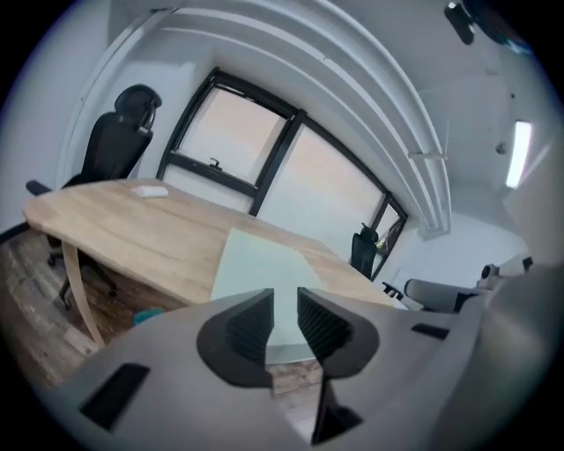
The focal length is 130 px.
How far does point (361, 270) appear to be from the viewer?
47.52 inches

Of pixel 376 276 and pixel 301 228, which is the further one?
pixel 376 276

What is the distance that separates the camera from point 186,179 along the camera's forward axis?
3.102 feet

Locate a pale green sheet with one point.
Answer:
[256,263]

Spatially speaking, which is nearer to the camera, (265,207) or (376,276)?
(265,207)

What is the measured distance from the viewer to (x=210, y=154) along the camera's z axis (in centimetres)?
96.1

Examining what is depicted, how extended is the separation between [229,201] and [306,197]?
74.4 centimetres

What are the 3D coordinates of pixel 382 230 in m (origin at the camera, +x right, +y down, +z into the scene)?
(1.621, 0.090, 1.853)

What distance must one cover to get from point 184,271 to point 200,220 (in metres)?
0.286

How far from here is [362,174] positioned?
144.7cm

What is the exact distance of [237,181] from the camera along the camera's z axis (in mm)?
1059

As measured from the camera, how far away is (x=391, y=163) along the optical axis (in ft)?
3.823

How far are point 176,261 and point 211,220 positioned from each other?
30.0 cm

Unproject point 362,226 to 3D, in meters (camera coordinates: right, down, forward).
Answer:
(1.124, 0.029, 1.702)

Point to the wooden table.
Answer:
(115, 225)

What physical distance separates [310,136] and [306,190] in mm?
549

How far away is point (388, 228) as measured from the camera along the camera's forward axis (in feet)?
6.181

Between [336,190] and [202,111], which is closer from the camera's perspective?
[202,111]

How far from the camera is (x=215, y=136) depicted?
3.033 feet
